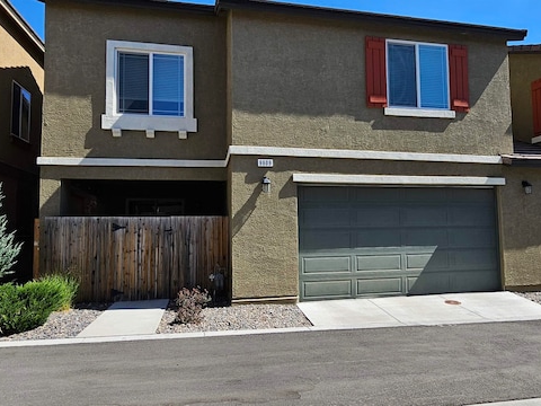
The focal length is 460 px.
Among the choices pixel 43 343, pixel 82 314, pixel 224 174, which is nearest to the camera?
pixel 43 343

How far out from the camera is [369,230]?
990 cm

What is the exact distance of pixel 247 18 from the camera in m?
9.65

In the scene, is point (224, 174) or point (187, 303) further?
point (224, 174)

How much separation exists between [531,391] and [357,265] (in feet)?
16.8

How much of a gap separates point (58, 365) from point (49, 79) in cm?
659

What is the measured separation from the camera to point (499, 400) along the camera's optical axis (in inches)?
181

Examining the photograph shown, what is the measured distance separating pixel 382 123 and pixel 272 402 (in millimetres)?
6964

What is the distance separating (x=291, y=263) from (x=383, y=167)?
9.61 feet

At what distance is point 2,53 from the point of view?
1247 cm

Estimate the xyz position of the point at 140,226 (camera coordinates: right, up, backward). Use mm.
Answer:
(-2750, -490, -9920)

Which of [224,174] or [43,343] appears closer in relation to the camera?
[43,343]

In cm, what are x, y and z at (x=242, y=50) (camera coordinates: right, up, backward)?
(-57, 318, -958)

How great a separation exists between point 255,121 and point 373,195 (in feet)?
10.0

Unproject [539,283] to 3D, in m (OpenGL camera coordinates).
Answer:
(6.23, -1.87, -10.18)

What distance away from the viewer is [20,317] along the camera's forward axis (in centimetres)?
744

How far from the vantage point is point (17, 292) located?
7.62m

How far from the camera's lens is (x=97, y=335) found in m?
7.41

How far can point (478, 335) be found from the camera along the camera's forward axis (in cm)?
716

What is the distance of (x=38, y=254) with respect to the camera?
971 cm

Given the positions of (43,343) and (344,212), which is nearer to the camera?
(43,343)

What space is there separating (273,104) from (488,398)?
6.84 m

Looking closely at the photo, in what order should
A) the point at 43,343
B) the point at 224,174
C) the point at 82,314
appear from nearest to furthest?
the point at 43,343, the point at 82,314, the point at 224,174
